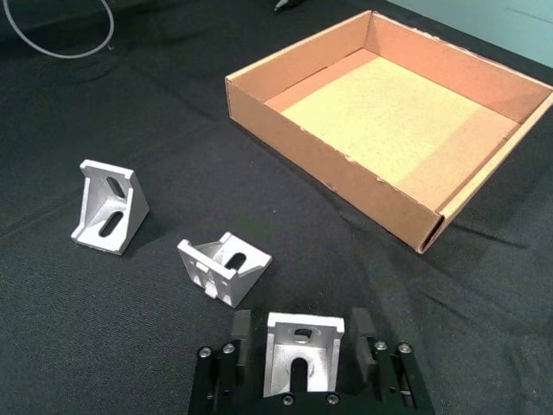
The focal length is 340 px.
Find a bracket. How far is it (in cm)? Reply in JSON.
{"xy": [114, 207], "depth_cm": 23.3}
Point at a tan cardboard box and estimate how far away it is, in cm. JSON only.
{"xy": [400, 118], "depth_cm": 31.4}
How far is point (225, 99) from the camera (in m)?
0.325
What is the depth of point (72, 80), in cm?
33.5
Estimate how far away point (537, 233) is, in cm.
24.1
